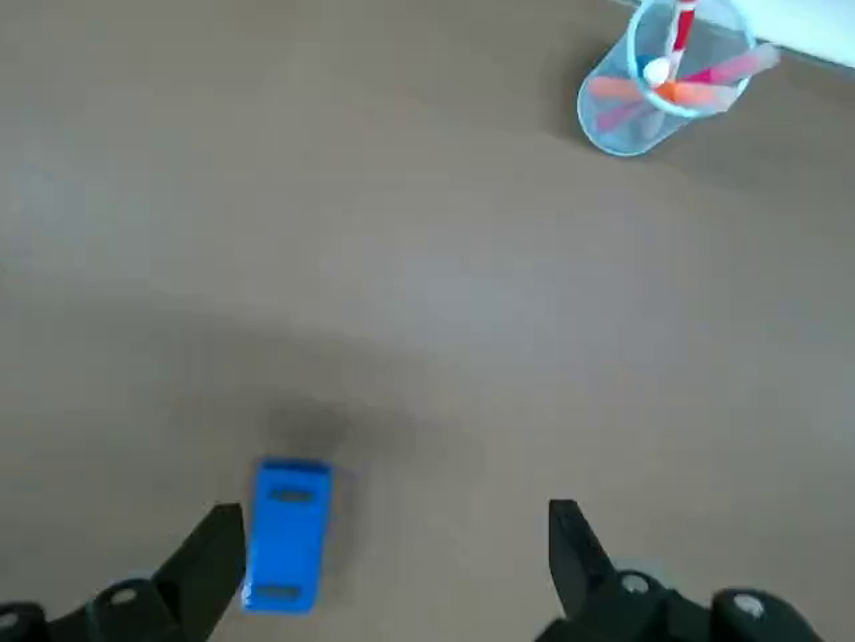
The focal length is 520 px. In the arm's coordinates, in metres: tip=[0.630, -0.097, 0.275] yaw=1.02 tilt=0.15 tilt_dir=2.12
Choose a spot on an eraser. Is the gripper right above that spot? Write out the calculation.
Eraser: pixel (290, 534)
Spot straight below the gripper: (398, 396)
Gap right in the image ≈ -0.081 m
Gap up in the image ≈ -0.098 m
Image right, in the arm's axes = (cos(yaw), sin(yaw)) = (cos(1.02), sin(1.02)) = (0.523, 0.852)
Image up, in the arm's axes = (-sin(yaw), cos(yaw)) = (-0.852, 0.523)
Move = gap right · image right + gap up · image up = -0.081 · (0.523, 0.852) + (-0.098) · (-0.852, 0.523) = (0.041, -0.120) m
New position = tip + move = (0.630, -0.097) + (0.041, -0.120) = (0.671, -0.217) m
Distance to move = √(0.041² + (-0.120)²) = 0.127 m
Lined up (within 0.02 m)? 0.127 ≥ 0.02, so no
